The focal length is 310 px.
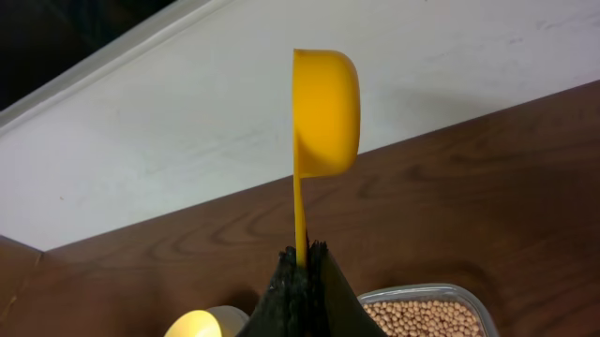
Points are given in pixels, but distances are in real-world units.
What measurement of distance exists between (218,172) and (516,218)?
1.748ft

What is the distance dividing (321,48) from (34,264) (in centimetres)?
109.5

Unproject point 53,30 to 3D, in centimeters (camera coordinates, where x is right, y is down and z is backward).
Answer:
(-49.9, -28.0, -61.8)

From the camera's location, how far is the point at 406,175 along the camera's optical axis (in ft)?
1.752

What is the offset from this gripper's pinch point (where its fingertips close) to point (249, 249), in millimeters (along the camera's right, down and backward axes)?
(-92, 126, -497)

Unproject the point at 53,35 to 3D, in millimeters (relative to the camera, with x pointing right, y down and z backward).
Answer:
(-503, -273, -623)

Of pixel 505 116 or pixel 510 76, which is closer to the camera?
pixel 510 76

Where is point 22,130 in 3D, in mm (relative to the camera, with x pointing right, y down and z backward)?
(-527, -70, -579)

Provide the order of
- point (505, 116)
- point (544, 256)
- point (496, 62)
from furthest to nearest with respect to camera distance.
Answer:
point (505, 116), point (496, 62), point (544, 256)

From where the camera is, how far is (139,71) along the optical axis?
483 millimetres

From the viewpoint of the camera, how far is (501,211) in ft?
1.411

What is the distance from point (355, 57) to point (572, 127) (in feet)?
1.129

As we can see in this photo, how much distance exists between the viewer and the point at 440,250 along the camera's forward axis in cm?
43.5

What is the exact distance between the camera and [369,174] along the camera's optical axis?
0.571 meters

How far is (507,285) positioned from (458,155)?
0.215m

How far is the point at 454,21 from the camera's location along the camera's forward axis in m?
0.417

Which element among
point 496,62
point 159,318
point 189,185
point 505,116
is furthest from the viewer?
point 189,185

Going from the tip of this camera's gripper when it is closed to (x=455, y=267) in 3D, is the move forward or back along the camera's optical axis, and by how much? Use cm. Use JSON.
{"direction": "forward", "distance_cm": 31.8}

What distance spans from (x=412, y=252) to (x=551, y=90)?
357 mm

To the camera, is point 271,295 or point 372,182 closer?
point 271,295

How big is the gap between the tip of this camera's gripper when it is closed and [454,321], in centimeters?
33.5

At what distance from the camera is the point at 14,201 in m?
0.756

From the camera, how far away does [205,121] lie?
1.817ft

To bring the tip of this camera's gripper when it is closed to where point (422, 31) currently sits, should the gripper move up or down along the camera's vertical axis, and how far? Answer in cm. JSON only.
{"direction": "up", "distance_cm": 22.7}

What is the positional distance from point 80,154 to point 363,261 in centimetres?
59.8

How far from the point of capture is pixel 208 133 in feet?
1.886

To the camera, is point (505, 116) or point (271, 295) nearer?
point (271, 295)
